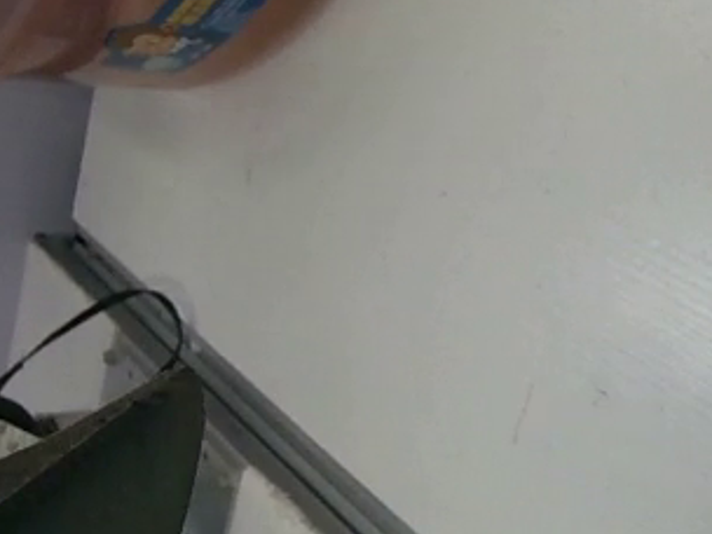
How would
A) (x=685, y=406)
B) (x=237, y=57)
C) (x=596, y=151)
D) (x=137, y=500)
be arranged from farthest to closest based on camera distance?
1. (x=237, y=57)
2. (x=596, y=151)
3. (x=685, y=406)
4. (x=137, y=500)

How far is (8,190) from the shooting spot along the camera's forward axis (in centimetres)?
83.3

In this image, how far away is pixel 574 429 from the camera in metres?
0.374

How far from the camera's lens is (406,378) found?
0.461 metres

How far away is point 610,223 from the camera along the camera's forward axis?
1.185 ft

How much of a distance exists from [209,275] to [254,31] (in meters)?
0.173

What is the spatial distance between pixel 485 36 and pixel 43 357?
556 mm

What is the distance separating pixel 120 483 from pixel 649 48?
0.951 feet

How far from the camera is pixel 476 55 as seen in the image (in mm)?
424

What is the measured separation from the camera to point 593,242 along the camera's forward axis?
0.368m

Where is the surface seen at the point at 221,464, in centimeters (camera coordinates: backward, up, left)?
(-59.4, -12.3, 8.2)

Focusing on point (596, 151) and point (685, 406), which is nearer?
point (685, 406)

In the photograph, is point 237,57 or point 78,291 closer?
point 237,57

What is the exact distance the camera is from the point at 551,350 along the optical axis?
38.5 centimetres

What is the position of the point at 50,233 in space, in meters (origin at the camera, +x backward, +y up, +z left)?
(-0.861, 0.031, 0.268)

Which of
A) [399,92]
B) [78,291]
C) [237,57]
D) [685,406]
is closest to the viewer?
[685,406]

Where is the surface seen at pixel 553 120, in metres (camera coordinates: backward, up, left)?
(-0.385, 0.063, -0.085)

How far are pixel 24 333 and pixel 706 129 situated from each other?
27.42 inches

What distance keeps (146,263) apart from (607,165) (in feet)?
1.377

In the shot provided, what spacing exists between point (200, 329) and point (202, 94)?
0.156 m

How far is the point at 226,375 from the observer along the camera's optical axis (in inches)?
23.72

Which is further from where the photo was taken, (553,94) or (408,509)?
(408,509)

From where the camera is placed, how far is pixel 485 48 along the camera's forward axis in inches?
16.52
